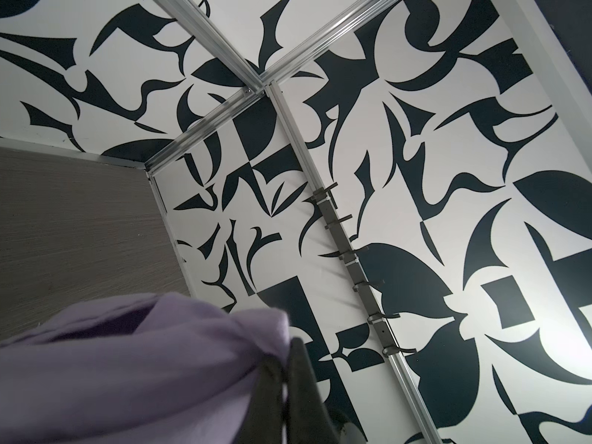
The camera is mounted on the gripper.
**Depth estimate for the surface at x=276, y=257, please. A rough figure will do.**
Approximately 27 inches.

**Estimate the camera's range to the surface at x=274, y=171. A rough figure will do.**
The surface at x=274, y=171 sits about 27 inches away.

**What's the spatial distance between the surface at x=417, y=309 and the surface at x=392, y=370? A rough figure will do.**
Approximately 6 inches.

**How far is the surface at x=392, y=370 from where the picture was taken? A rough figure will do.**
Roughly 25 inches from the viewpoint.

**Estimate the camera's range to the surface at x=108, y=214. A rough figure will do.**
Around 22 inches.

